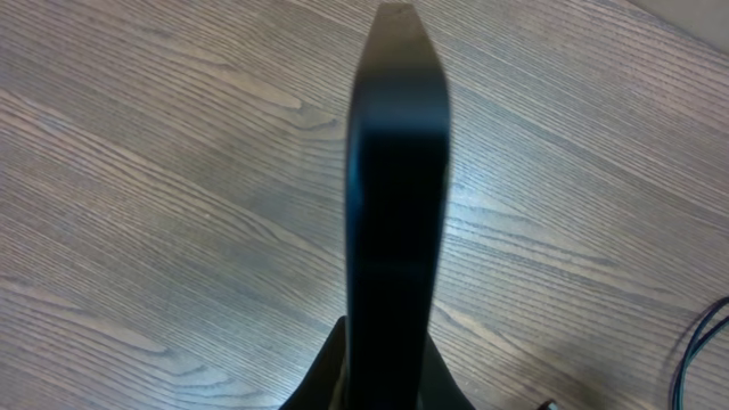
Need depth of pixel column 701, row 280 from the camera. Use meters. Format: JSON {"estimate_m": 0.398}
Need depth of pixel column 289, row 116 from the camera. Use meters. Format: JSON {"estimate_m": 0.374}
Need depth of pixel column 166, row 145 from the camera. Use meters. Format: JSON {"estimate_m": 0.368}
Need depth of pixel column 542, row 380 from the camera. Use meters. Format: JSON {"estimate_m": 0.391}
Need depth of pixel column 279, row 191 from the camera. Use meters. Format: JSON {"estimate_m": 0.374}
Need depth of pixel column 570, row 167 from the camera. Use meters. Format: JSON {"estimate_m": 0.389}
